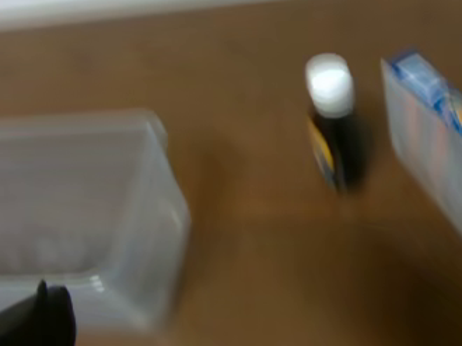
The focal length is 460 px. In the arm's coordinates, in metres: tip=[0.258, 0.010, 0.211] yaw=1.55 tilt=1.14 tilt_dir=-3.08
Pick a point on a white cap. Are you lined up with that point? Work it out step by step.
White cap: pixel (328, 77)
Going straight down, the gripper lands: below the picture
Error right in the picture ≈ 0.001 m
Error up in the picture ≈ 0.204 m
Picture right, in the arm's axes = (cos(yaw), sin(yaw)) = (cos(1.55), sin(1.55)) = (0.021, 1.000)
Picture up, in the arm's axes = (-sin(yaw), cos(yaw)) = (-1.000, 0.021)
Move = error right · picture right + error up · picture up = 0.001 · (0.021, 1.000) + 0.204 · (-1.000, 0.021) = (-0.204, 0.005) m
Goal = tip + move = (0.258, 0.010) + (-0.204, 0.005) = (0.054, 0.015) m
Distance to move = √((-0.204)² + 0.005²) = 0.204 m
Lined up (within 0.02 m)? 0.204 ≥ 0.02, so no
